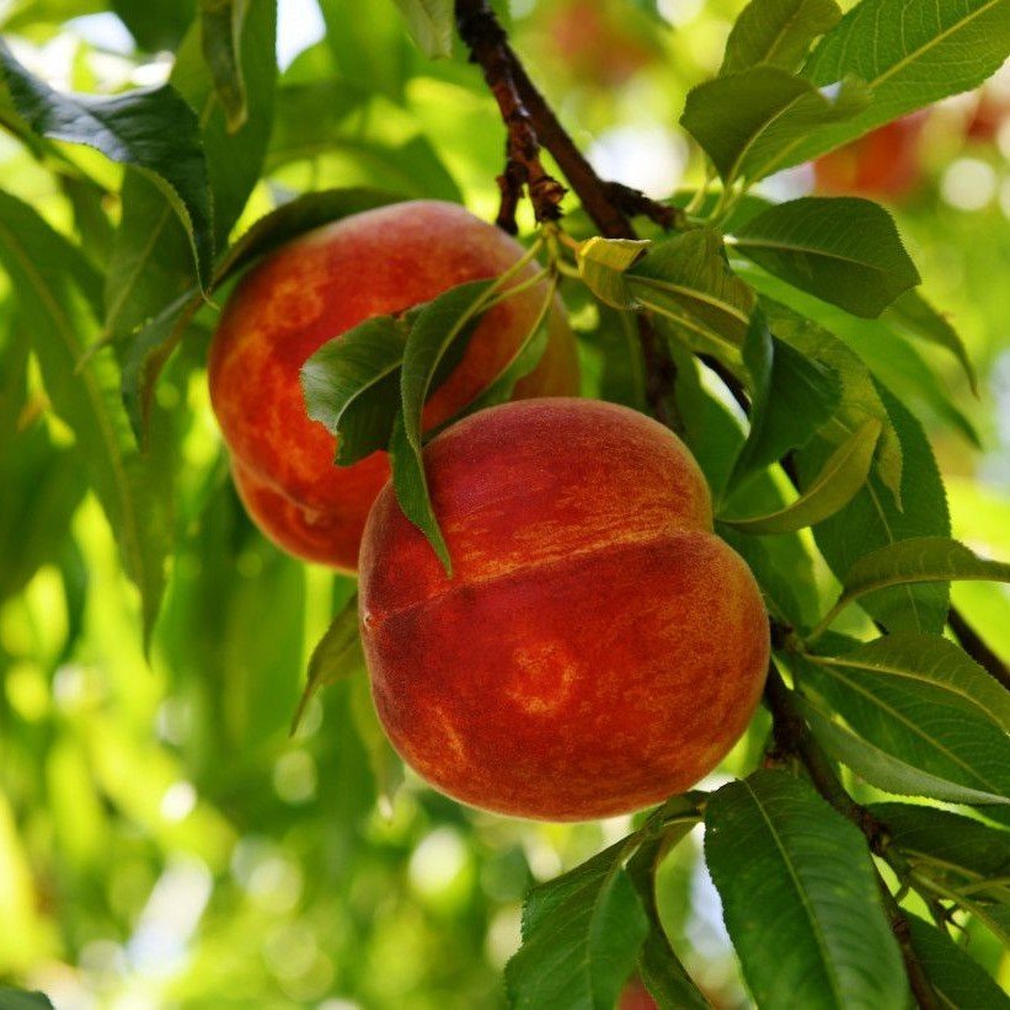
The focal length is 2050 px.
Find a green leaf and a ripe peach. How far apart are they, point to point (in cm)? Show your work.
Green leaf: pixel (415, 393), depth ≈ 37.6 cm
Ripe peach: pixel (560, 615), depth ≈ 35.4 cm
Gap in the image plane ≈ 4.7 cm
Depth gap = 37.6 − 35.4 = 2.2 cm
Distance = √(gap in the image plane² + depth gap²) = √(4.7² + 2.2²) = 5.2 cm
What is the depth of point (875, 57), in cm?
42.0
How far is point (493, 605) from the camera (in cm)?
35.7
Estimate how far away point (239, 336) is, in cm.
43.5
